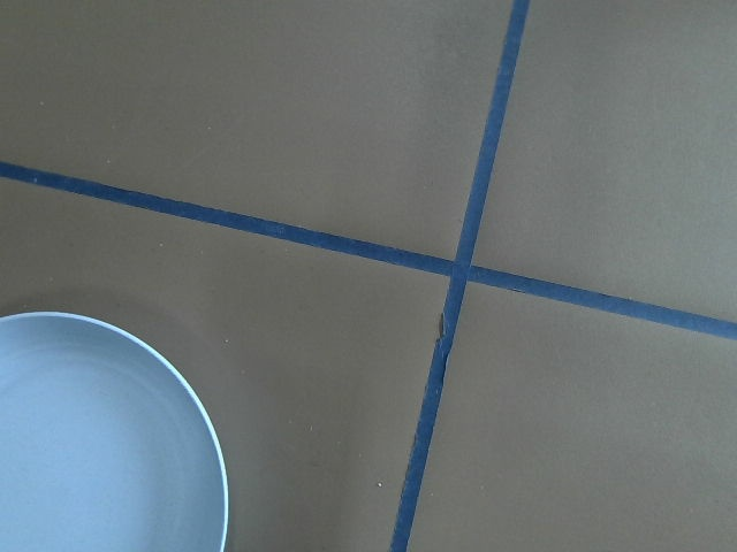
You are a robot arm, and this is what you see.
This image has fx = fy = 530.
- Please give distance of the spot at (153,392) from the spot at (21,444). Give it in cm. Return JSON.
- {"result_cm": 9.4}
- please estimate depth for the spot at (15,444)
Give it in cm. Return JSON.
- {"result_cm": 33.8}
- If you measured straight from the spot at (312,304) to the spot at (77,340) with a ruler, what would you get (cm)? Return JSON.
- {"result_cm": 14.6}
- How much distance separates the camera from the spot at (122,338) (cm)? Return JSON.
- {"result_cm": 32.2}
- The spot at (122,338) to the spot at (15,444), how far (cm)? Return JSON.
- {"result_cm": 10.4}
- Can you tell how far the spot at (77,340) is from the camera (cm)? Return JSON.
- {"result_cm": 32.9}
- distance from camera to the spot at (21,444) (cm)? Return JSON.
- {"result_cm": 33.8}
